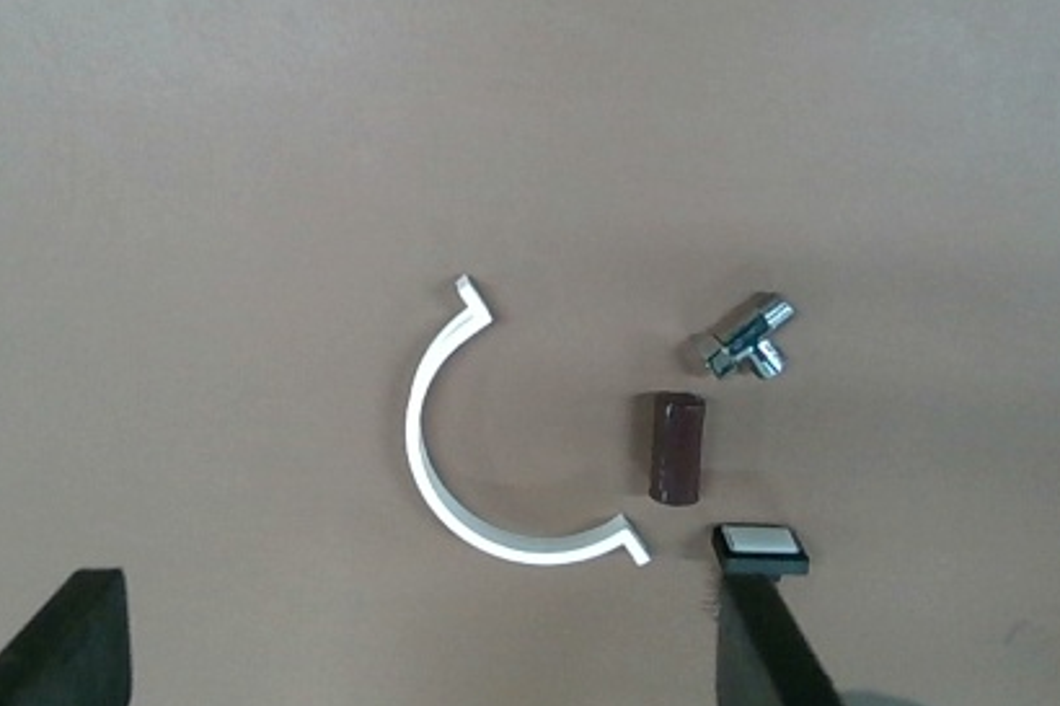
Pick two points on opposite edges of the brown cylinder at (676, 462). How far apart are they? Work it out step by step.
Actual size ≈ 6.6 cm
Edges: (675, 505), (679, 394)
Size in the image = √((679 - 675)² + (505 - 394)²) = 111 px
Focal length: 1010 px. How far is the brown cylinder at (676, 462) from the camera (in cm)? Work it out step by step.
Distance from the camera = focal length × actual size / size in the image = 1010 × 6.6 / 111 = 60.1 cm
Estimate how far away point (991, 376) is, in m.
0.60
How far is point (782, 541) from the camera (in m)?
0.59
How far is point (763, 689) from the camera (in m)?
0.12
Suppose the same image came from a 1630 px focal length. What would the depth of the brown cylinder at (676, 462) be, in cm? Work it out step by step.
Distance from the camera = focal length × actual size / size in the image = 1630 × 6.6 / 111 = 96.9 cm
